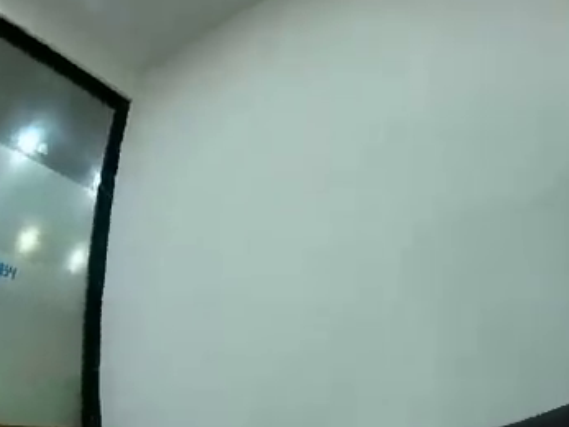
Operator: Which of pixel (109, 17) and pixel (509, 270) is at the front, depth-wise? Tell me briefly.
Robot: Pixel (509, 270) is nearer the lens.
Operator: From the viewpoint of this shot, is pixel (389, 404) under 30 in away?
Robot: Yes
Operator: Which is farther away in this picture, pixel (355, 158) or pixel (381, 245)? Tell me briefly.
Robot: That's pixel (355, 158).
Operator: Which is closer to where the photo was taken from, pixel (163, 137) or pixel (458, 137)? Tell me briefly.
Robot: Pixel (458, 137), it seems.
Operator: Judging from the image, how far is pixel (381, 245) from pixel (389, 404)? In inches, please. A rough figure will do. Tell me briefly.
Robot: About 13 in.
